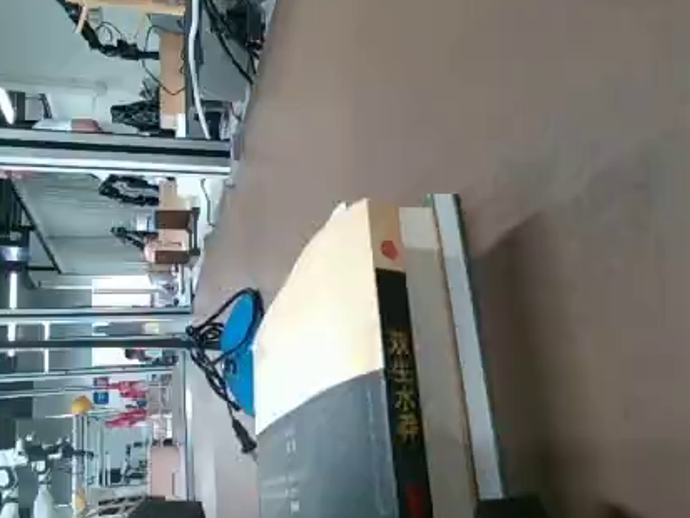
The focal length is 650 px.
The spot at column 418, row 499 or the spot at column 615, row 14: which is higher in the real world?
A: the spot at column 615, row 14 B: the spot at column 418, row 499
B
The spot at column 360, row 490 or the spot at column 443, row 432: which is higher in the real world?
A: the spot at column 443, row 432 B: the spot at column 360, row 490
B
